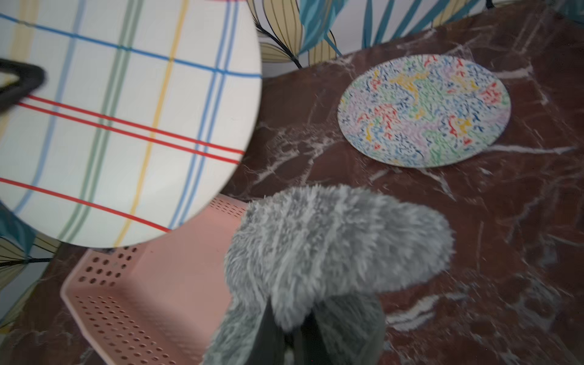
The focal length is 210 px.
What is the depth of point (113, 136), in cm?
13.3
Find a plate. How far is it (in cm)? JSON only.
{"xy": [424, 110], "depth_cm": 26.5}
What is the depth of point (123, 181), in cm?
13.5
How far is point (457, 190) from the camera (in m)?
0.237
